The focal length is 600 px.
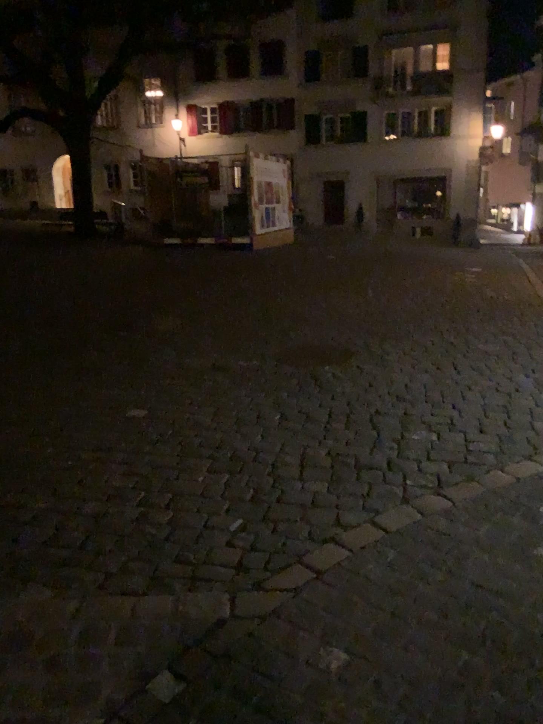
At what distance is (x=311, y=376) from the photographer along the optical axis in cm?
460

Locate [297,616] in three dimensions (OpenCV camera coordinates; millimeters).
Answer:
(92, 902, 2055)

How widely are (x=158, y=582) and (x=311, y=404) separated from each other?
1.96 metres

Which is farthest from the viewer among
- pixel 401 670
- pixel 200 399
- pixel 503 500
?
pixel 200 399

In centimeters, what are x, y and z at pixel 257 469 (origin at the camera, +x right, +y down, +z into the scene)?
(-7, 62, 319)

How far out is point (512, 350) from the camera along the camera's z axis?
4910 mm

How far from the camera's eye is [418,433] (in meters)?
3.49

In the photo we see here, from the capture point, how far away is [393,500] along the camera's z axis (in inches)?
110

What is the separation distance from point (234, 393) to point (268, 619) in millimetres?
2362

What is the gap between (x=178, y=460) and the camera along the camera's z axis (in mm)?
3305

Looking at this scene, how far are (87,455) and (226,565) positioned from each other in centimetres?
135

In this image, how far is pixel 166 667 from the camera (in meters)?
1.86

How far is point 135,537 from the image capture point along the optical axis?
2598mm

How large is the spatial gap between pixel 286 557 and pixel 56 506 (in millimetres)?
1182

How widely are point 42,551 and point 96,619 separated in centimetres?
56

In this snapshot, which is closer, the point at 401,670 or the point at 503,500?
the point at 401,670

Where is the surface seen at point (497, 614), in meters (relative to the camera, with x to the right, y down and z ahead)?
(0.76, 0.87, 2.00)

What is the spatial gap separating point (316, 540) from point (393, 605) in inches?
20.0

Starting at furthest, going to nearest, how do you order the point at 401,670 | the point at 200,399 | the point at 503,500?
1. the point at 200,399
2. the point at 503,500
3. the point at 401,670

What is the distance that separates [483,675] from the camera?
1756 millimetres

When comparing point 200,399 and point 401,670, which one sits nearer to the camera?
point 401,670

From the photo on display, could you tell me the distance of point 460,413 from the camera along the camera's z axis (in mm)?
3721
